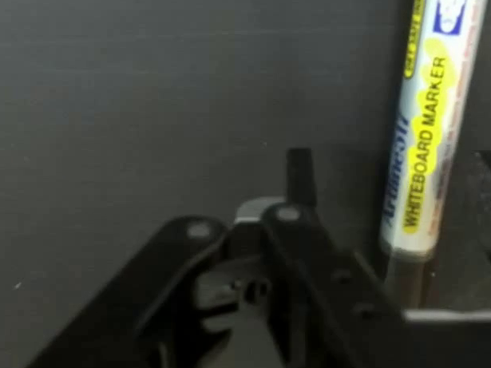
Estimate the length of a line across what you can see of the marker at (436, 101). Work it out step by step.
Real size ≈ 1.8 cm
Opposite edges: (400, 96), (465, 106)
Size in pixels = √((465 - 400)² + (106 - 96)²) = 66 px
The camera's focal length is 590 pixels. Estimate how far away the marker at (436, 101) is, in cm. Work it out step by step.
Depth = focal length · real size / size in pixels = 590 · 1.8 / 66 = 16.1 cm
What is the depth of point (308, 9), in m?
0.169
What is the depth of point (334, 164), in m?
0.187
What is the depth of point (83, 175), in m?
0.187
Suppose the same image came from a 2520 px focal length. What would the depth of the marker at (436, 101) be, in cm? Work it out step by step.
Depth = focal length · real size / size in pixels = 2520 · 1.8 / 66 = 68.7 cm
